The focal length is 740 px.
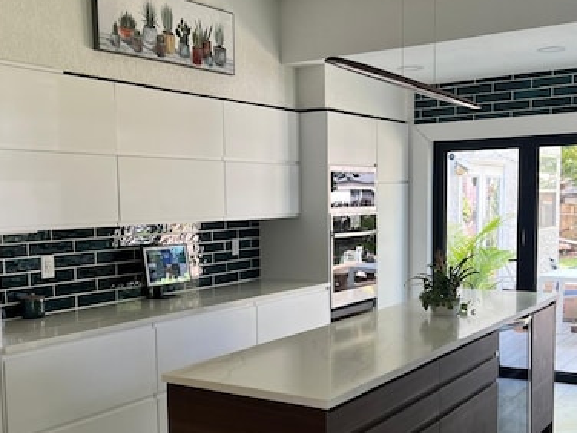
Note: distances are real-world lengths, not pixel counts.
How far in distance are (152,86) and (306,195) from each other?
62.5 inches

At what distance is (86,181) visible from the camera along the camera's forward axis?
3.86m

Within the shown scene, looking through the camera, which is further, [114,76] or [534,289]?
[534,289]

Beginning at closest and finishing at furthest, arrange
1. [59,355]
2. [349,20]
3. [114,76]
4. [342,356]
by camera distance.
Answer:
[342,356] → [59,355] → [114,76] → [349,20]

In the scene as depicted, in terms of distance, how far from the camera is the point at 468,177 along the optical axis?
649 cm

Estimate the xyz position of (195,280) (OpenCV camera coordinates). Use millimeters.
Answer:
(-625, 431, 4985)

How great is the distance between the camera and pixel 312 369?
2672 millimetres

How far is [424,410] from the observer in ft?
9.59

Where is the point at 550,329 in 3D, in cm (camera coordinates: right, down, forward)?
(159, 69, 449)

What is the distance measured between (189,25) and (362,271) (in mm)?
2320

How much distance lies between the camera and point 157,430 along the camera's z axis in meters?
3.95

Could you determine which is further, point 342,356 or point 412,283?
point 412,283

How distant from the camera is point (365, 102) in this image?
590 centimetres

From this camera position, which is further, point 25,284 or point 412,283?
point 412,283

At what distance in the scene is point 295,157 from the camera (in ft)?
18.0

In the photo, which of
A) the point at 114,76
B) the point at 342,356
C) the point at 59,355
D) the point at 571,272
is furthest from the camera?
the point at 571,272

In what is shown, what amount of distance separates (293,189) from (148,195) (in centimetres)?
149

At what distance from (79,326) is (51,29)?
4.86 feet

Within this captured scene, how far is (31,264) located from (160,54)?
1.42 meters

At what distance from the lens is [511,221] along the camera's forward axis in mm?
6256

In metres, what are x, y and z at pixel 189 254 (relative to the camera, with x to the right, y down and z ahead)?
(-0.66, 0.25, 4.94)

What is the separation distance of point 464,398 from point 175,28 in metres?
2.69

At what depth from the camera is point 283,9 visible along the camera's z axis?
5.29 m
